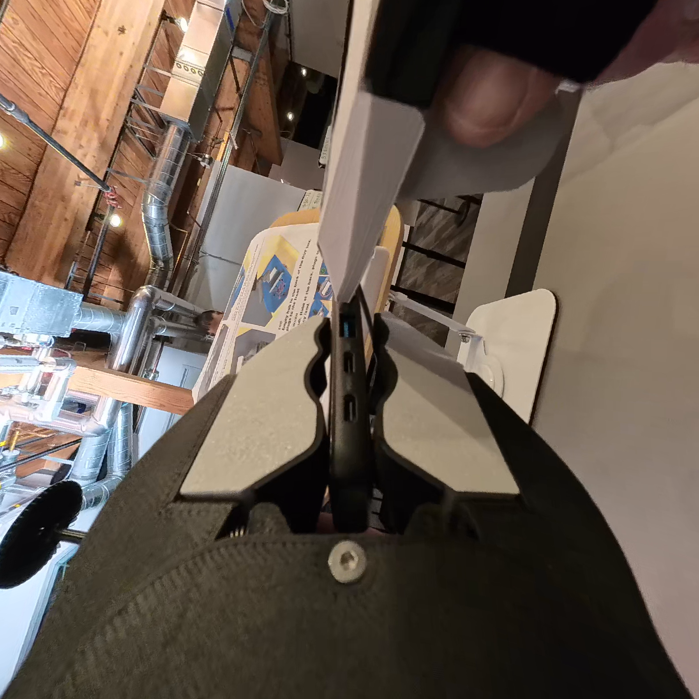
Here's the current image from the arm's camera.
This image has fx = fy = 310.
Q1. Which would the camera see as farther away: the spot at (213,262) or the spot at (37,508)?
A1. spot at (213,262)

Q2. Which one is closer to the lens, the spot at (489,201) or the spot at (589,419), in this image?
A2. spot at (589,419)

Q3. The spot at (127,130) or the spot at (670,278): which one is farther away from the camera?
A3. spot at (127,130)

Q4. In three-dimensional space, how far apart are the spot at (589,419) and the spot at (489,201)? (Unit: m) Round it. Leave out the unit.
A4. 0.40

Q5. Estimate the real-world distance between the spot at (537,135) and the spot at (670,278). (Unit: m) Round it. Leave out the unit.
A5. 0.20

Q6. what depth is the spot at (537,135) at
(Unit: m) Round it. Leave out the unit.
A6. 0.08

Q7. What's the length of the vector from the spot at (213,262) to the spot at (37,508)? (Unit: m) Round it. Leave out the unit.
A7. 3.69

